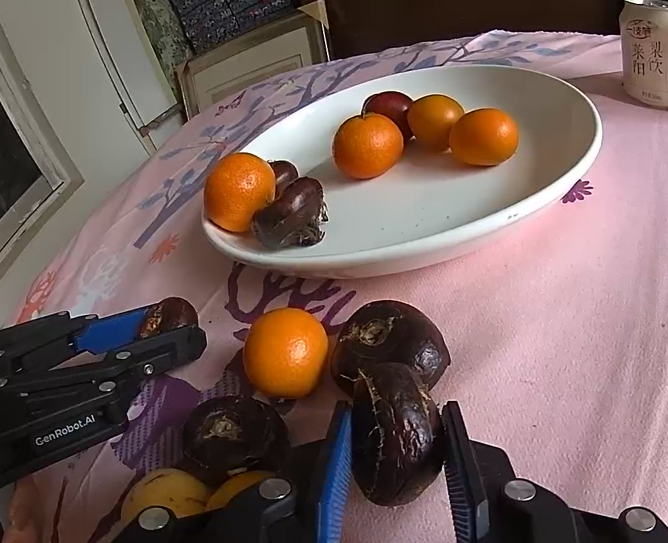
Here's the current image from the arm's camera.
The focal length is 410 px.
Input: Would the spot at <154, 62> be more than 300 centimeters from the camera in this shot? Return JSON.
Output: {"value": false}
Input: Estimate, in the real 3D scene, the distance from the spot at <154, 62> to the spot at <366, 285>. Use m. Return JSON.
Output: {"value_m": 1.574}
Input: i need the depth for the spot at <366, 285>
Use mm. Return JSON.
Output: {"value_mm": 198}
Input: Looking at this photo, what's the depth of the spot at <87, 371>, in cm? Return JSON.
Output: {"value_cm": 14.3}
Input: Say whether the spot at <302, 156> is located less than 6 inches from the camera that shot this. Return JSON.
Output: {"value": false}
